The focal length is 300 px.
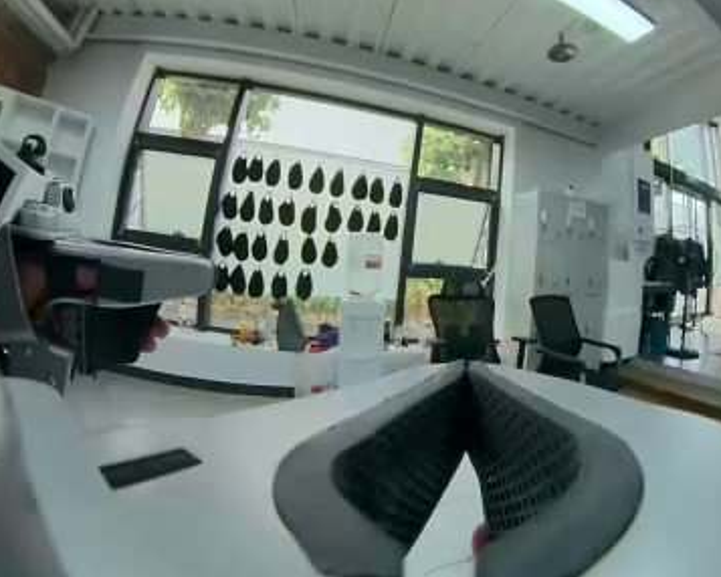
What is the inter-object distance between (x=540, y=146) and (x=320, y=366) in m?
2.899

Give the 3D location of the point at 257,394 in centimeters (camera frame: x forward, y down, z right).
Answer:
(252.9, 83.0, -82.2)

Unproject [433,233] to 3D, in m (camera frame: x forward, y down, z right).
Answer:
(2.875, -0.527, 0.684)

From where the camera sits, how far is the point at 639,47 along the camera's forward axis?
110.5 centimetres

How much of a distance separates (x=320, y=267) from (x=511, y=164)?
6.815ft

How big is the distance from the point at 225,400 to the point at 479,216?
2762 millimetres

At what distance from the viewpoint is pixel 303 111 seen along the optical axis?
262.8 centimetres

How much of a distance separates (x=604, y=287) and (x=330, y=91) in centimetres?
318.8

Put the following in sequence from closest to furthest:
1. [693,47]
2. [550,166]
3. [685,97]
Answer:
1. [693,47]
2. [685,97]
3. [550,166]

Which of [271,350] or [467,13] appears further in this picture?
[271,350]

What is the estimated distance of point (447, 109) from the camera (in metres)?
2.432

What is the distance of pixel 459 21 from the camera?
1549 mm

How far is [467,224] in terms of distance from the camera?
289.4 cm

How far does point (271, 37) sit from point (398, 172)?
164.6cm

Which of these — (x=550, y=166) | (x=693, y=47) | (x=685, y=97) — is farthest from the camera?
(x=550, y=166)

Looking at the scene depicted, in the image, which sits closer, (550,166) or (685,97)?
(685,97)

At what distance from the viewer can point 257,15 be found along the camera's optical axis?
1919 mm

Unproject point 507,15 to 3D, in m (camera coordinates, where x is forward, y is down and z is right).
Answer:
(1.343, -1.813, 0.851)

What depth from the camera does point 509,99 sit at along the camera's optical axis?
2.296 meters

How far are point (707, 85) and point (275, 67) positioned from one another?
378.7cm

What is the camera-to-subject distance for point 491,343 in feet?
6.818

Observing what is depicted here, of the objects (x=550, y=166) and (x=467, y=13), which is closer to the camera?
(x=467, y=13)

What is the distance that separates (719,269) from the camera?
2.885 m
